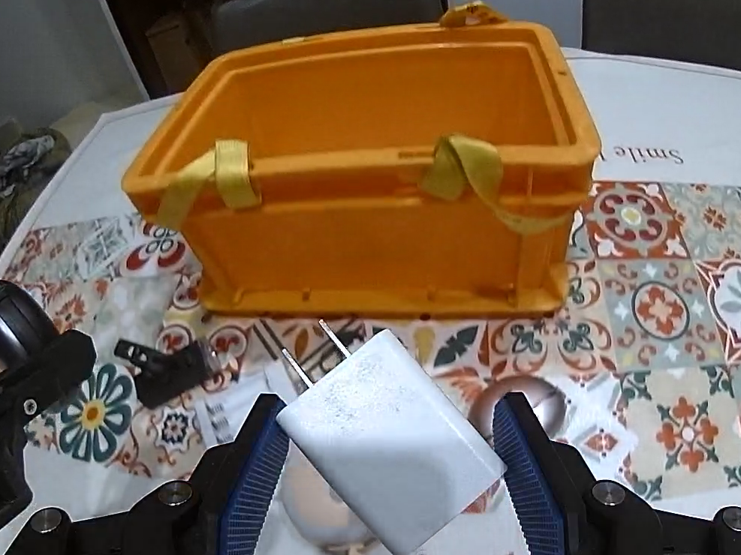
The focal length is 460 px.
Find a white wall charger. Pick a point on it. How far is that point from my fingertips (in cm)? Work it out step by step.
Where the fingertips would meet: pixel (394, 414), depth ≈ 12.9 cm
White wall charger: pixel (373, 425), depth ≈ 10.1 cm
Ahead = object depth - fingertip depth = 10.1 - 12.9 = -2.8 cm
Right of the fingertips ≈ -0.5 cm
Down from the fingertips ≈ -0.5 cm
Total distance = sqrt(ahead^2 + right^2 + down^2) = sqrt((-2.8)^2 + (-0.5)^2 + (-0.5)^2) = 2.9 cm
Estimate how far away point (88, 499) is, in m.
0.280
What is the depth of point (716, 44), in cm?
52.4
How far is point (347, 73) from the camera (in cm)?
36.4
